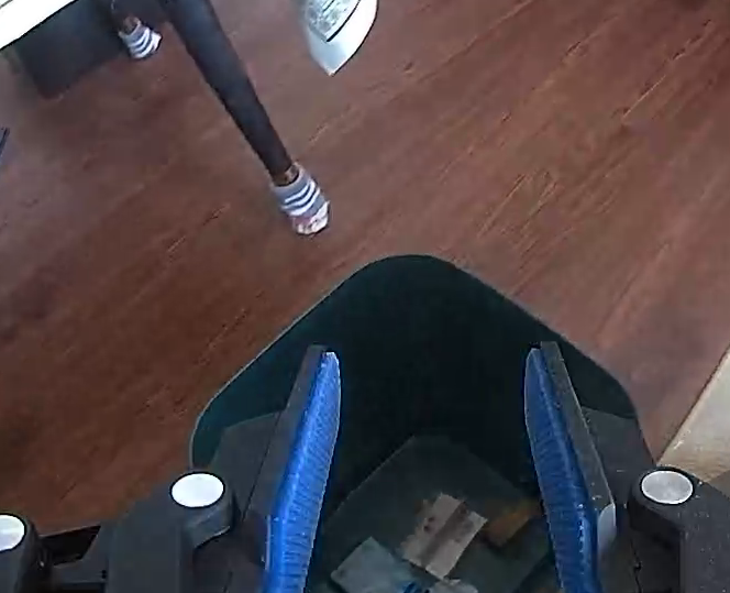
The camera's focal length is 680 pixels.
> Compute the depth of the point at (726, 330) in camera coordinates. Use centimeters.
68 cm.
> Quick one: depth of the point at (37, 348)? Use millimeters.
788 mm.
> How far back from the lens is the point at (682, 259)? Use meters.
0.74 m.
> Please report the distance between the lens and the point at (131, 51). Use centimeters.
108 cm.
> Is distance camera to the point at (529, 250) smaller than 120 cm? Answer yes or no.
Yes.
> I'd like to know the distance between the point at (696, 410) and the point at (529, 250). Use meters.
0.27 m.
